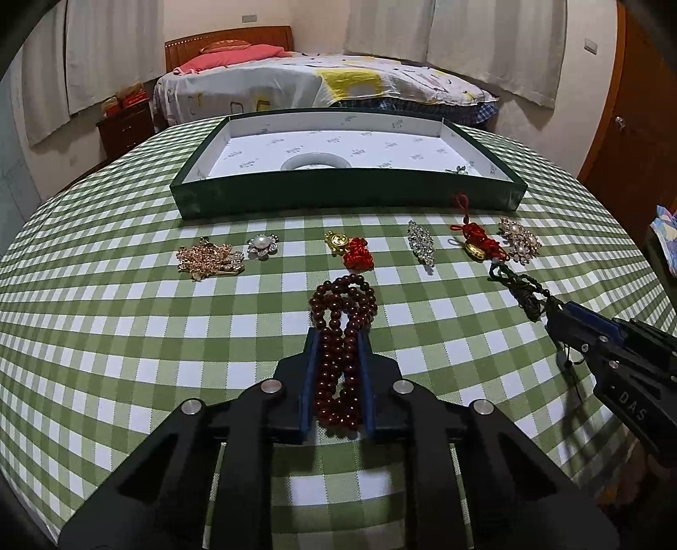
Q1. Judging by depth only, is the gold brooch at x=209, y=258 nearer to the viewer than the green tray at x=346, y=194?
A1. Yes.

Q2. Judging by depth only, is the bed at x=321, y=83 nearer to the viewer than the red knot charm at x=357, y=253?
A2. No.

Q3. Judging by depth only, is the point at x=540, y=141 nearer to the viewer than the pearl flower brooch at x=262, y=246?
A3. No.

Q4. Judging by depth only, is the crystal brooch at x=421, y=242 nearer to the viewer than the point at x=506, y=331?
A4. No.

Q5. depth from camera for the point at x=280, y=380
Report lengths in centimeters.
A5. 8.3 cm.

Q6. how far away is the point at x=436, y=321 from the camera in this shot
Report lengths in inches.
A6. 5.6 in.

